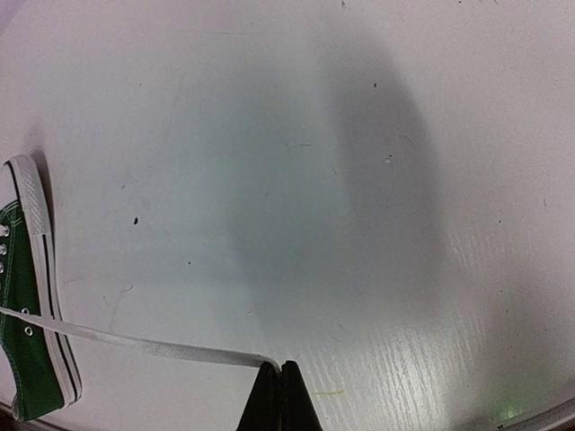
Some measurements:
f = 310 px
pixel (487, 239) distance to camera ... 5 in
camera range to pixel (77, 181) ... 9 in
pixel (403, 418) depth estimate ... 5 in
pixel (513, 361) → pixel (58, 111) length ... 16 in
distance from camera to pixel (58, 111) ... 9 in
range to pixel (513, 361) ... 5 in
